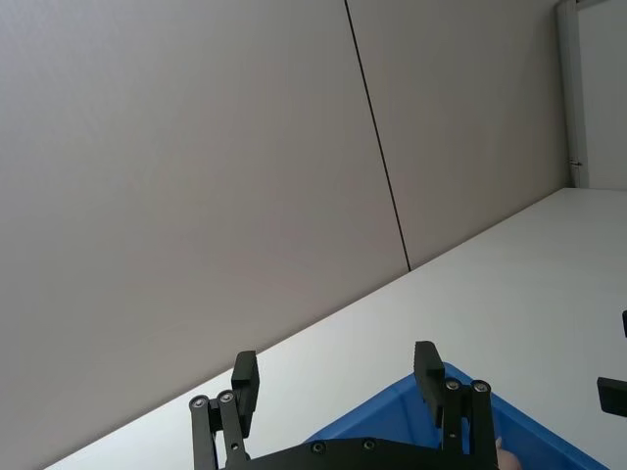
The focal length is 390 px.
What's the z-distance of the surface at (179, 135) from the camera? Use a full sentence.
The surface at (179, 135) lies at roughly 46.3 cm from the camera.
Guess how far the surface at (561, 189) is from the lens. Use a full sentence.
From the lens, the surface at (561, 189) is about 79.7 cm away.
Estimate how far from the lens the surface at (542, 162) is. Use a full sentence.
The scene depth at the surface at (542, 162) is 75.6 cm.
